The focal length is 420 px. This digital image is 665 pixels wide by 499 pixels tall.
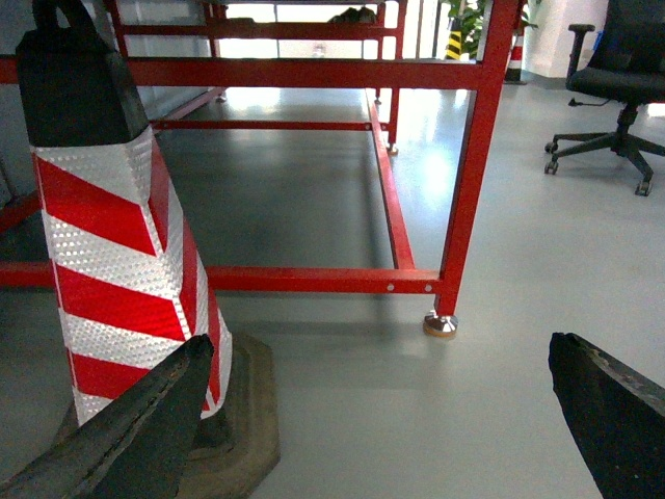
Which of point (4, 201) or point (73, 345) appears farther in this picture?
point (4, 201)

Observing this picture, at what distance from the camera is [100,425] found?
67mm

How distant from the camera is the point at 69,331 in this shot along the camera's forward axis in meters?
0.54

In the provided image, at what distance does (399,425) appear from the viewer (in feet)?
2.48

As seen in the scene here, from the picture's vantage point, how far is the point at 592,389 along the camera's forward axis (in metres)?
0.09

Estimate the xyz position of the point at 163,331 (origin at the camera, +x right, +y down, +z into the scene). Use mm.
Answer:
(-238, 99, 560)

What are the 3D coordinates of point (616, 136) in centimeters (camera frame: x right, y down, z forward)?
(134.1, -58.8, 200.5)

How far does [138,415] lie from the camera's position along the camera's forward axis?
70 millimetres

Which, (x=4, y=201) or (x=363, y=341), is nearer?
(x=363, y=341)

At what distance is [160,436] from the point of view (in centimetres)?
7.4

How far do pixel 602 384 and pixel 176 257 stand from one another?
21.52 inches

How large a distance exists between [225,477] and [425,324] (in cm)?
54.3

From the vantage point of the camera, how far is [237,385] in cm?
77.5

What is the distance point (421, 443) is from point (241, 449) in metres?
0.31

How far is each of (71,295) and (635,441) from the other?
0.59 m

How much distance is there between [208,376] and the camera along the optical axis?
0.10m

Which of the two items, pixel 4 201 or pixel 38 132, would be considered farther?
pixel 4 201
